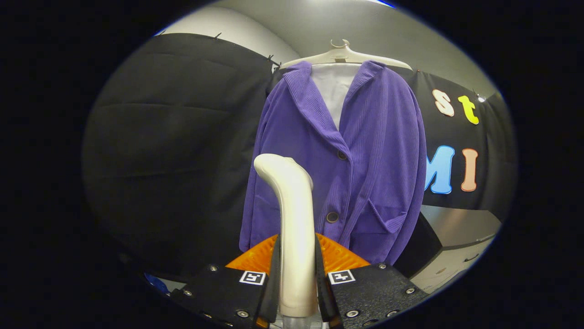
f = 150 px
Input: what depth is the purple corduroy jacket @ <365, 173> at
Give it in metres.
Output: Approximately 0.219 metres.
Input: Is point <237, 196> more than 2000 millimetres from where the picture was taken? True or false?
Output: false
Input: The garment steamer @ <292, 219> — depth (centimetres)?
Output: Estimated at 11.6 centimetres.
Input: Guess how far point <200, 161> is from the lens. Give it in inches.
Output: 26.1 inches or so.
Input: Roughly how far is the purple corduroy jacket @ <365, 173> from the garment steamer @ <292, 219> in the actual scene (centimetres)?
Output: About 15.7 centimetres, straight-line.
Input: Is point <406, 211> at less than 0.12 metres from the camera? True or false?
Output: false
